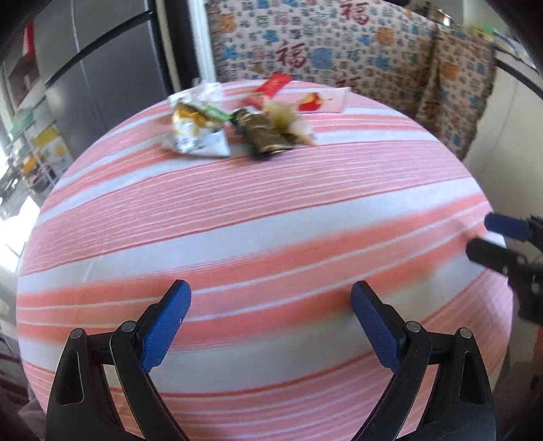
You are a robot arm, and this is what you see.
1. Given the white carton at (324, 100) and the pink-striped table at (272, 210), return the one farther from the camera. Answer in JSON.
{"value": "white carton"}
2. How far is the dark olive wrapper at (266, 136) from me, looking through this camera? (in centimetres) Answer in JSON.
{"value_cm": 17.4}
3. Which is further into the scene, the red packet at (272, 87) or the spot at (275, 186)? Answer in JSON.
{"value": "red packet at (272, 87)"}
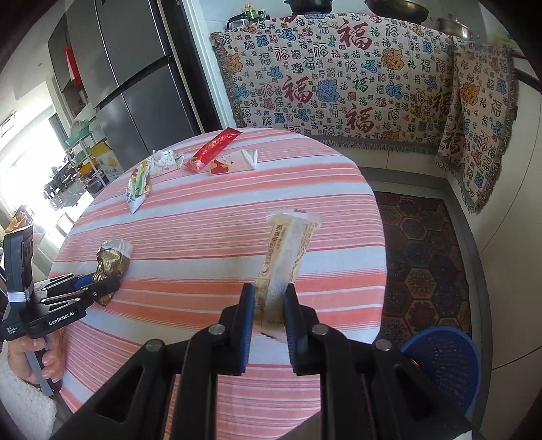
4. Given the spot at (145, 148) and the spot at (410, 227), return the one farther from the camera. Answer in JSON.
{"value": "spot at (145, 148)"}
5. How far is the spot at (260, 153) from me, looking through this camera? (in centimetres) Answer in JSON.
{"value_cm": 35.6}
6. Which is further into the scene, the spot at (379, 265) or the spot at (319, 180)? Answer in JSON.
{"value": "spot at (319, 180)"}
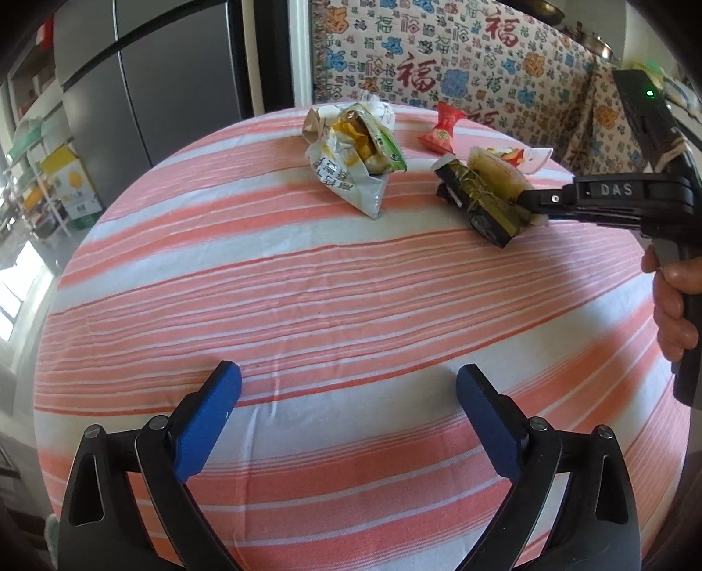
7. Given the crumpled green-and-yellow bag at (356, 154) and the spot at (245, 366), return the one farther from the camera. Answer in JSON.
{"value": "crumpled green-and-yellow bag at (356, 154)"}
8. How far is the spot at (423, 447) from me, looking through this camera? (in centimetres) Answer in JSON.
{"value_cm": 9.0}
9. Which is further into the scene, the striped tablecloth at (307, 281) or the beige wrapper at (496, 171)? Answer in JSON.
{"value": "beige wrapper"}
